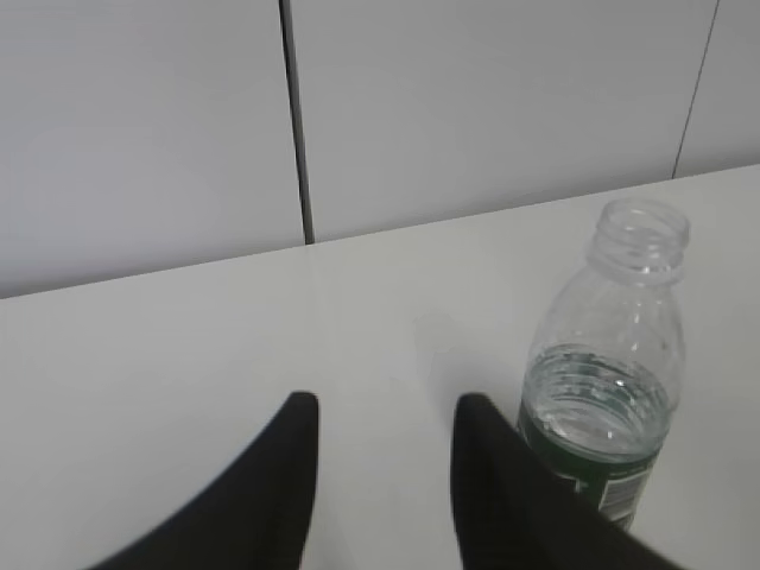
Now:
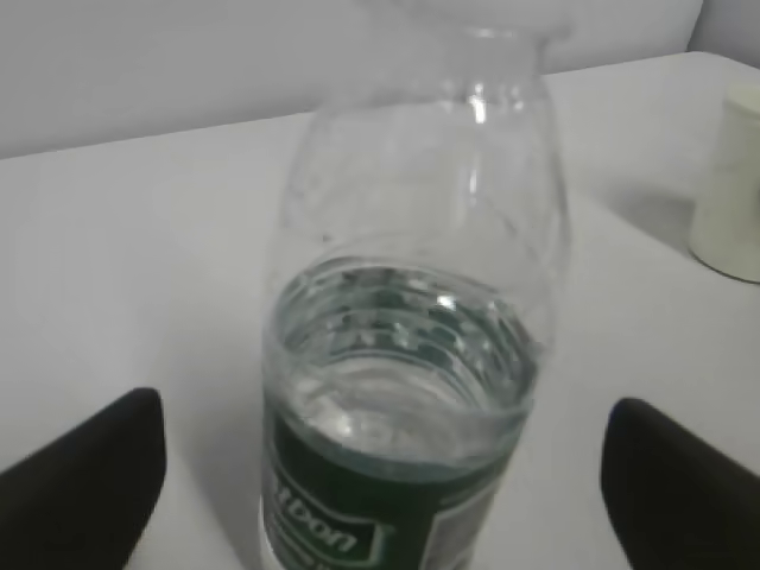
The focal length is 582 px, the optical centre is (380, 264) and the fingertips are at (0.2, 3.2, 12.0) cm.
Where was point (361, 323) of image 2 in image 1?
[572, 381]
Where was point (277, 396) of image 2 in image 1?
[529, 408]
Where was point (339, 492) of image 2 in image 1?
[559, 460]
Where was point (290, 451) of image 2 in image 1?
[533, 436]
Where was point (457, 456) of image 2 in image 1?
[622, 453]
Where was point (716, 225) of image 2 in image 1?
out of view
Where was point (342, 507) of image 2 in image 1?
[560, 468]
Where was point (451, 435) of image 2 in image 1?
[620, 443]
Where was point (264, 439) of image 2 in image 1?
[517, 423]
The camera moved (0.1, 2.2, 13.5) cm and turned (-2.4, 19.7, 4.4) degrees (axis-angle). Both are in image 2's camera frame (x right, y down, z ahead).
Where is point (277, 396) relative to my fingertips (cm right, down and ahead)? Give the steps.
Same point in image 1: (529, 408)
Lens distortion: small
With the camera's turn undone = (529, 408) rotated by (2.4, -19.7, -4.4) degrees = (335, 375)
Shift in x = 335 - 277 = 58 px
Pixels from centre = 335 - 380 = -45 px
Depth = (focal length × move right - pixels from centre × move ahead) / shift = (582 × 0.1 - (-45) × 13.5) / 58 = (58.2 - (-607.5)) / 58 = 665.7 / 58 = 11.5 cm
Right of the camera = (x - centre x) × depth / focal length = (277 - 380) × 11.5 / 582 = -2.0 cm
Down from the camera = (y - centre y) × depth / focal length = (396 - 264) × 11.5 / 582 = 2.6 cm
Offset = (right, down, depth) - fingertips = (-2.0, 2.6, 11.5) - (0.2, 3.2, 12.0) = (-2.2, -0.6, -0.5) cm
If I closed now, would that point be between the fingertips? maybe
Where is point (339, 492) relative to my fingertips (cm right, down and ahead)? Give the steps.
Same point in image 1: (559, 460)
Lens distortion: small
With the camera's turn undone = (559, 460) rotated by (2.4, -19.7, -4.4) degrees = (365, 419)
Shift in y = 419 - 492 = -73 px
Pixels from centre = 419 - 264 = 155 px
Depth = (focal length × move down - pixels from centre × move ahead) / shift = (582 × 2.2 - 155 × 13.5) / (-73) = (1280.4 - 2092.5) / (-73) = -812.1 / (-73) = 11.1 cm
Right of the camera = (x - centre x) × depth / focal length = (339 - 380) × 11.1 / 582 = -0.8 cm
Down from the camera = (y - centre y) × depth / focal length = (492 - 264) × 11.1 / 582 = 4.3 cm
Offset = (right, down, depth) - fingertips = (-0.8, 4.3, 11.1) - (0.2, 3.2, 12.0) = (-1.0, 1.1, -0.9) cm
If I closed now, would that point be between the fingertips? yes
